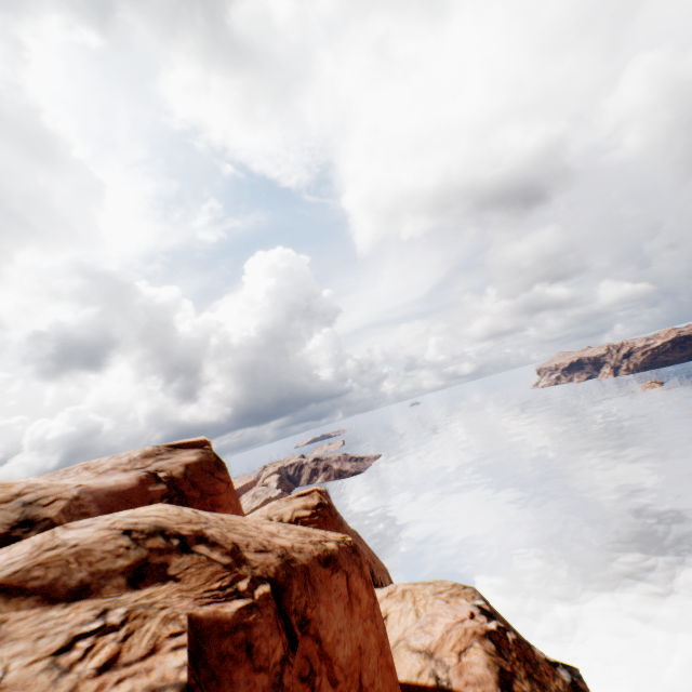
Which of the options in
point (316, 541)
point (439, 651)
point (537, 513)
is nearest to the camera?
point (316, 541)

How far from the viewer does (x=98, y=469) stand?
54.8 ft

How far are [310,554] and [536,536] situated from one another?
53.4 meters

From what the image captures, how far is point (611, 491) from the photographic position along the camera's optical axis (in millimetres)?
58594

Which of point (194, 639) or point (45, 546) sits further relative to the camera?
point (45, 546)

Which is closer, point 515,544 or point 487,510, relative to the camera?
point 515,544

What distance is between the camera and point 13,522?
1096cm

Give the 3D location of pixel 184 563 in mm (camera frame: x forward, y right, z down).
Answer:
(9422, -4402, 5933)

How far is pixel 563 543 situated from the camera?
48312 mm

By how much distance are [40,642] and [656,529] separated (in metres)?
63.1

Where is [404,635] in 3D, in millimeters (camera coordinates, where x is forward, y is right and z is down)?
(17656, 3007, 14760)

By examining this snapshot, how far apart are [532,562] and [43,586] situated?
5513 cm

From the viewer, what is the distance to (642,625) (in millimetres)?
32125

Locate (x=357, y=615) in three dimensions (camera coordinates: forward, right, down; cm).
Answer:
(1312, 43, 1023)

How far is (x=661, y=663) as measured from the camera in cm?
2830

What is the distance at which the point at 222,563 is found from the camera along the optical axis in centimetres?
1003

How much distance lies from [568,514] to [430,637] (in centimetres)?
5161

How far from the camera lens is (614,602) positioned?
35.7 metres

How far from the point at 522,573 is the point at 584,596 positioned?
783 centimetres

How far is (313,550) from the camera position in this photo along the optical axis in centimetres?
1323

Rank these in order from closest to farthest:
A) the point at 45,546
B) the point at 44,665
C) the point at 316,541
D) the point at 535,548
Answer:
the point at 44,665 < the point at 45,546 < the point at 316,541 < the point at 535,548

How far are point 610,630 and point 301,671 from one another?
39076 millimetres

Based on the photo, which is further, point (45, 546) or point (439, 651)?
point (439, 651)
